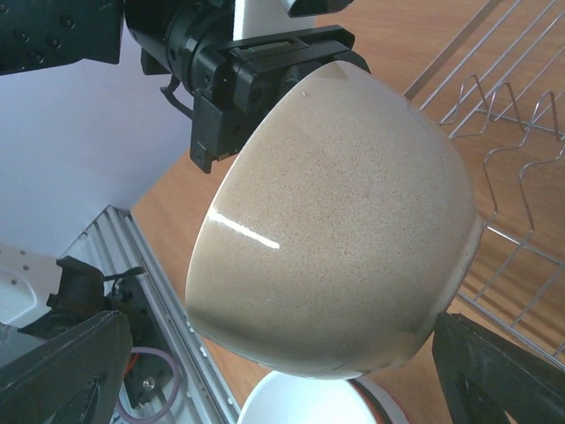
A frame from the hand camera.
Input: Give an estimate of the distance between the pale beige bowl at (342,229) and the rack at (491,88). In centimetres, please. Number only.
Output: 41.6
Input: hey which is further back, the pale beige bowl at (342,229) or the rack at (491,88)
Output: rack
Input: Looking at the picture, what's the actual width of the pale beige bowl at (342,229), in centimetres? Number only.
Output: 6.6
